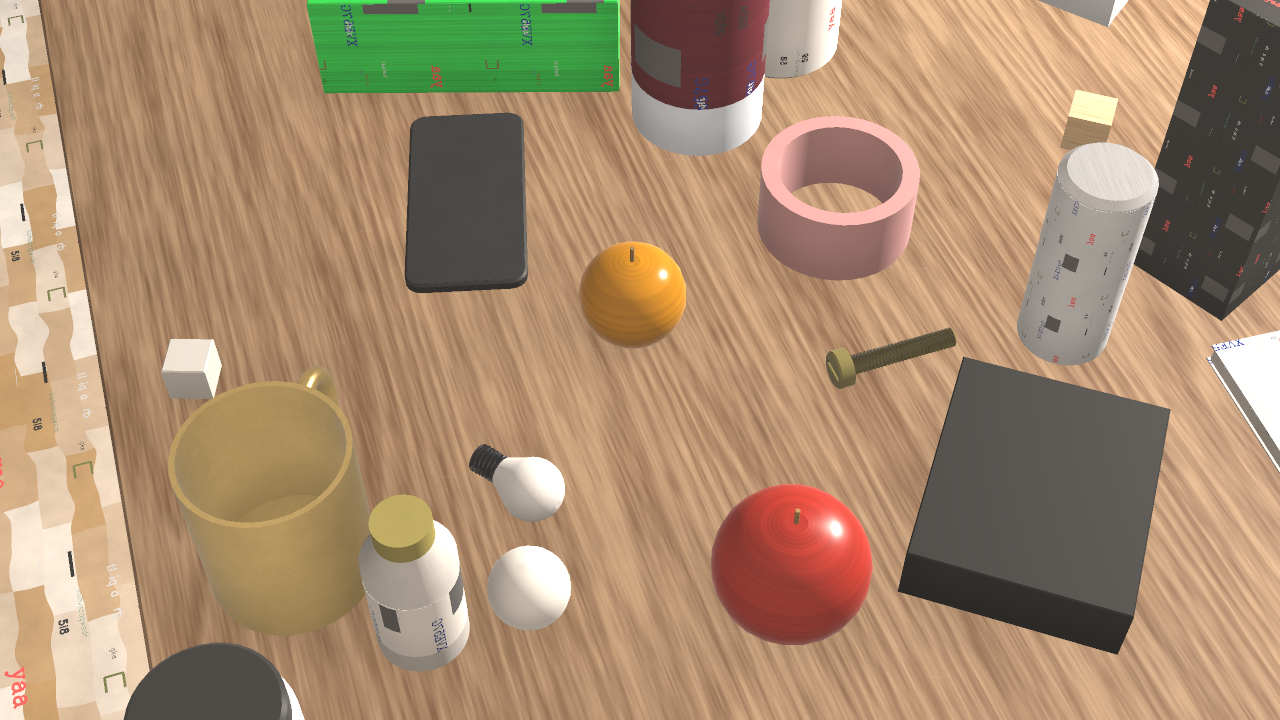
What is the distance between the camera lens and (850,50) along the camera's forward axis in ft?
3.714

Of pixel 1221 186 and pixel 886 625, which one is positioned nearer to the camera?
pixel 886 625

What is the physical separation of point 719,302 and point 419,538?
0.980ft

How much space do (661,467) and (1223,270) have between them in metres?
0.351

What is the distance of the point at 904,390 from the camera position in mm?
935

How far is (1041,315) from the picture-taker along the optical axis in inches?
36.33

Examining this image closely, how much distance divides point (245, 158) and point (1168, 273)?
593mm

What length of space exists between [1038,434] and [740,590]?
0.198 meters

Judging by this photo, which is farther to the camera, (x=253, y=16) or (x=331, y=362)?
(x=253, y=16)

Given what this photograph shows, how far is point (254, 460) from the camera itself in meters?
0.852

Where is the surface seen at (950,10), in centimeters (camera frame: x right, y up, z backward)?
(22.3, 25.2, -116.0)

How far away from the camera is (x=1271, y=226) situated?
3.025 feet

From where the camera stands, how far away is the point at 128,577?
61.97 inches

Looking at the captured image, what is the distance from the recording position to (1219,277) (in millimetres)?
949

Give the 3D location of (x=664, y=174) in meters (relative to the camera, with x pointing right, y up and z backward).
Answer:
(0.016, 0.121, -1.052)

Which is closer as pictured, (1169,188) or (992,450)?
(992,450)

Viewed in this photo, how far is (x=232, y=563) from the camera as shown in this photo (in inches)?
30.86
